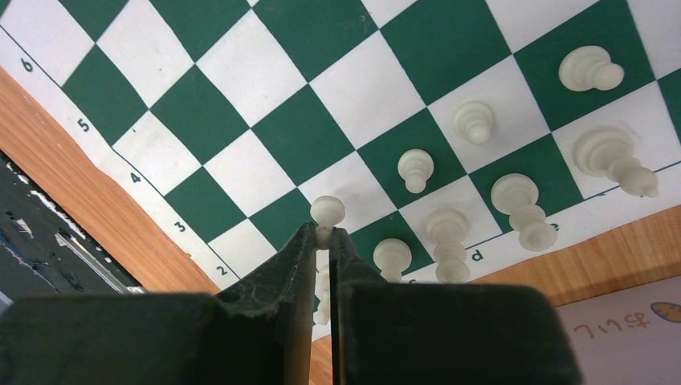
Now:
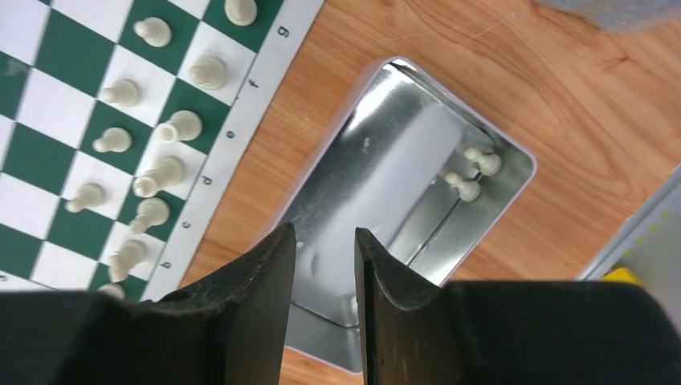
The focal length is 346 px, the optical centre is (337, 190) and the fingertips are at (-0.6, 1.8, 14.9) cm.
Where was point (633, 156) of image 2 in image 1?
out of view
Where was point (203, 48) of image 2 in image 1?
[623, 118]
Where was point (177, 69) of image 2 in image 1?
[562, 125]
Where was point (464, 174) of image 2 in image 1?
out of view
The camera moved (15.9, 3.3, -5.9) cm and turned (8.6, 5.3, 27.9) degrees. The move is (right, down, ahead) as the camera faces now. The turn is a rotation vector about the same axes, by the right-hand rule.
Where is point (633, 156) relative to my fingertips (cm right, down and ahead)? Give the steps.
Match in image 1: out of view, so can't triangulate
Depth by eye ~ 26.1 cm
Right of the camera ~ 22.7 cm
Down from the camera ~ -2.6 cm
From the fingertips = (right, down, depth) - fingertips = (22.7, -2.6, 26.1) - (-0.6, 1.8, 14.9) = (23.3, -4.4, 11.2) cm
Is that point where the fingertips would close? no
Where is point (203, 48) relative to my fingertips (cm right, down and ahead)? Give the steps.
Match in image 1: (623, 118)
Lens distortion: small
Without the rotation = (623, 118) rotated by (-8.6, -5.3, -27.9) degrees = (516, 67)
Shift in x = 516 - 203 = 313 px
Pixels from centre = 516 - 337 = 179 px
Depth = (focal length * move right - pixels from centre * move ahead) / shift = (346 * 15.9 - 179 * (-5.9)) / 313 = (5501.4 - (-1056.1)) / 313 = 6557.5 / 313 = 21.0 cm
Right of the camera = (x - centre x) * depth / focal length = (203 - 337) * 21.0 / 346 = -8.1 cm
Down from the camera = (y - centre y) * depth / focal length = (48 - 190) * 21.0 / 346 = -8.6 cm
From the fingertips = (right, down, depth) - fingertips = (-8.1, -8.6, 21.0) - (-0.6, 1.8, 14.9) = (-7.5, -10.4, 6.1) cm
Is that point where the fingertips would close? no
